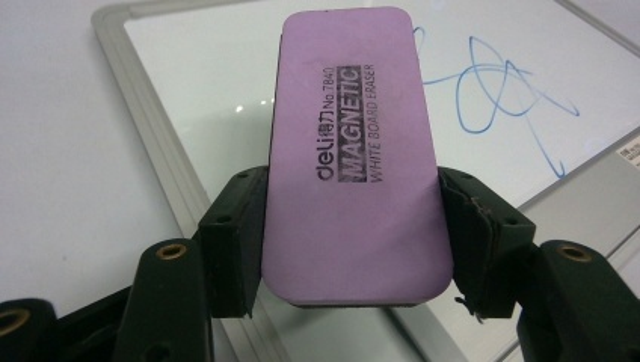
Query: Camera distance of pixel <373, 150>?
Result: ~9.0 centimeters
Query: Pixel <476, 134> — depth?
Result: ~21.9 centimeters
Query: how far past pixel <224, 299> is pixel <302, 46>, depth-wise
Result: ~3.7 centimeters
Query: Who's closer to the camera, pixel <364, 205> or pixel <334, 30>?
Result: pixel <364, 205>
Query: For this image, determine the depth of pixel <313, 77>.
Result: ~10.2 centimeters
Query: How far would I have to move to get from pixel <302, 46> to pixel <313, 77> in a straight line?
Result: ~1.6 centimeters
